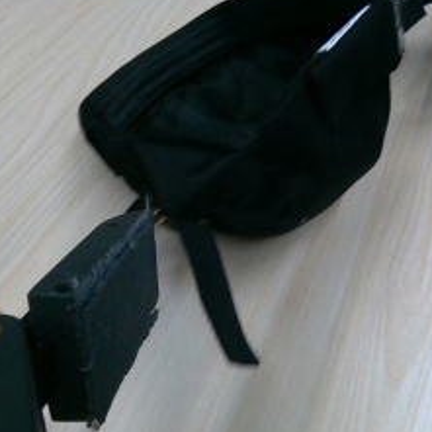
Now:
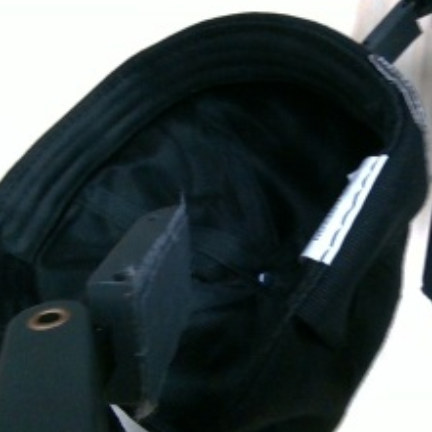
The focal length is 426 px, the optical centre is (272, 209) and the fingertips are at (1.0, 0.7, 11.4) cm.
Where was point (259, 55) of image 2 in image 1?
[302, 6]
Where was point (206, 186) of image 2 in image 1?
[253, 106]
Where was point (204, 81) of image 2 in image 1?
[263, 27]
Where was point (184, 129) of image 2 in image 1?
[242, 66]
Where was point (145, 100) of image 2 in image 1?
[219, 39]
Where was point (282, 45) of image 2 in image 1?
out of view
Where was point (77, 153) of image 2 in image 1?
[165, 67]
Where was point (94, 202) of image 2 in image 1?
[170, 106]
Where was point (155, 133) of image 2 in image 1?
[221, 67]
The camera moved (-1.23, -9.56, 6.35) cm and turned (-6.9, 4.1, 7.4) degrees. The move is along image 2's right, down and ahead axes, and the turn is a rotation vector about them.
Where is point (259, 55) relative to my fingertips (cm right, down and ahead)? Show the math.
In image 1: (302, 6)
Lens distortion: small
Without the rotation = (302, 6) rotated by (6.9, -4.1, -7.4) degrees = (241, -61)
Parallax in y = -61 - 55 = -116 px
Pixels from centre = -61 - 209 = -270 px
Depth = (focal length × move down - pixels from centre × move ahead) / parallax = (426 × (-9.56) - (-270) × 6.35) / (-116) = (-4072.56 - (-1714.5)) / (-116) = -2358.06 / (-116) = 20.3 cm
Right of the camera = (x - centre x) × depth / focal length = (259 - 272) × 20.3 / 426 = -0.6 cm
Down from the camera = (y - centre y) × depth / focal length = (55 - 209) × 20.3 / 426 = -7.3 cm
Offset = (right, down, depth) - fingertips = (-0.6, -7.3, 20.3) - (1.0, 0.7, 11.4) = (-1.6, -8.0, 8.9) cm
If I closed now, would that point be between the fingertips? no
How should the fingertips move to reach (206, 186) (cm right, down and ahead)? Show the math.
In image 1: (253, 106)
Lens distortion: small
Without the rotation = (253, 106) rotated by (6.9, -4.1, -7.4) degrees = (204, 55)
Parallax in y = 55 - 186 = -131 px
Pixels from centre = 55 - 209 = -154 px
Depth = (focal length × move down - pixels from centre × move ahead) / parallax = (426 × (-9.56) - (-154) × 6.35) / (-131) = (-4072.56 - (-977.9)) / (-131) = -3094.66 / (-131) = 23.6 cm
Right of the camera = (x - centre x) × depth / focal length = (206 - 272) × 23.6 / 426 = -3.7 cm
Down from the camera = (y - centre y) × depth / focal length = (186 - 209) × 23.6 / 426 = -1.3 cm
Offset = (right, down, depth) - fingertips = (-3.7, -1.3, 23.6) - (1.0, 0.7, 11.4) = (-4.7, -2.0, 12.2) cm
If I closed now, would that point be between the fingertips? no
